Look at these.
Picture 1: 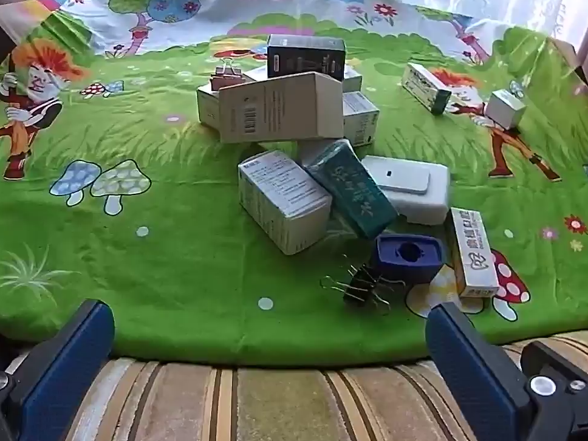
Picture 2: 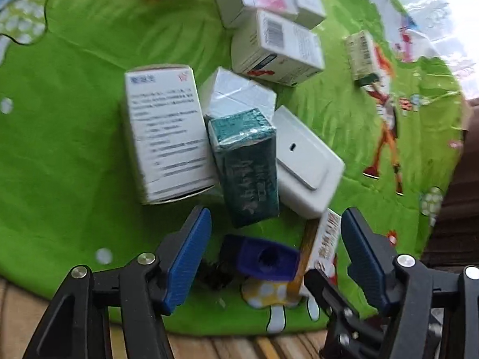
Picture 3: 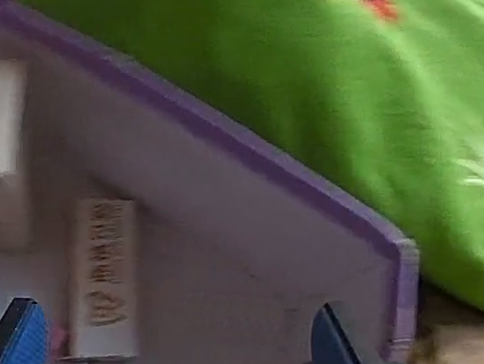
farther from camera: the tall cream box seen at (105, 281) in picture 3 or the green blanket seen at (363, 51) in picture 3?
the tall cream box
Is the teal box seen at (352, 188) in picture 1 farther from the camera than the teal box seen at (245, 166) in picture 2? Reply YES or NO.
YES
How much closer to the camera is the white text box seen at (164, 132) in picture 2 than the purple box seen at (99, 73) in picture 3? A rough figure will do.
78 mm
